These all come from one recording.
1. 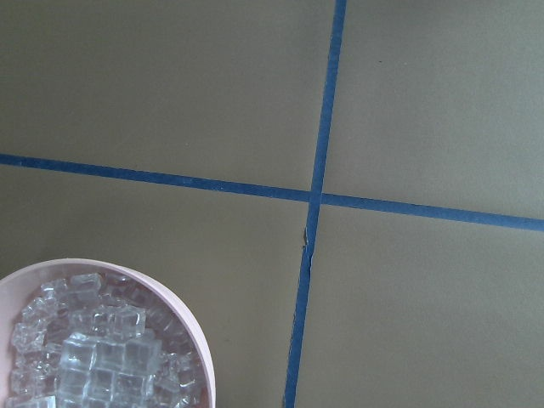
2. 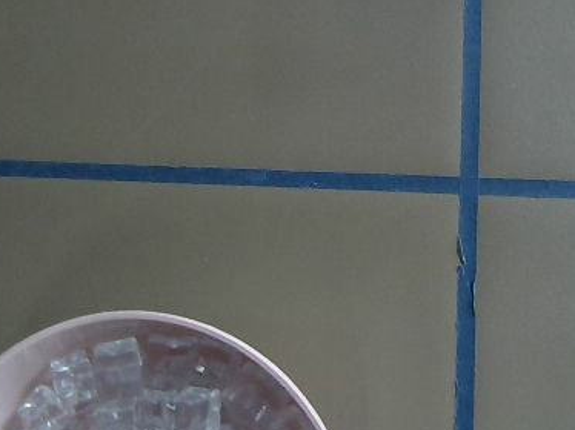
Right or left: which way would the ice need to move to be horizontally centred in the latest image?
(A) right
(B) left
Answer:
A
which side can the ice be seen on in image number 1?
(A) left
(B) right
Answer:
A
